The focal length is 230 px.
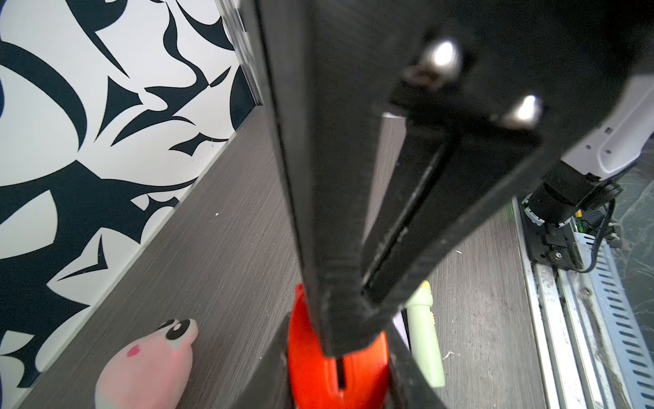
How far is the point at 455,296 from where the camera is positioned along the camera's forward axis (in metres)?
0.369

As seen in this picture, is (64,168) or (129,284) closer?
(64,168)

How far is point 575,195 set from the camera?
1.080 feet

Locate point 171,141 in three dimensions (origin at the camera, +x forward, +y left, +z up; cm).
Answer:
(55.1, 39.0, 12.3)

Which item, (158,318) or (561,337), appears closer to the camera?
(561,337)

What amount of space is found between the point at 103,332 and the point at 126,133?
0.344 meters

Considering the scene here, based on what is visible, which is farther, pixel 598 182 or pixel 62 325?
pixel 62 325

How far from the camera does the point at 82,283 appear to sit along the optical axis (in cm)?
41.2

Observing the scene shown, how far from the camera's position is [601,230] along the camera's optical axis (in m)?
0.345

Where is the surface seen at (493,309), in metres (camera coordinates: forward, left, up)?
(0.352, -0.246, -0.164)

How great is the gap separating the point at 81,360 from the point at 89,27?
518 mm

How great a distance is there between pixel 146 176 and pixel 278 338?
0.587 metres

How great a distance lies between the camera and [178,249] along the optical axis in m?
0.476

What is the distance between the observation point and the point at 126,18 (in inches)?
17.12

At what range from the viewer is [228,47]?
2.223 ft

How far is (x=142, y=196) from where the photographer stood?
49.8 cm

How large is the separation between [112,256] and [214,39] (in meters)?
0.559

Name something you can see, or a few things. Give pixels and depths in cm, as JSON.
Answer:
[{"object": "flashlight", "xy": [321, 368], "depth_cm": 6.6}]
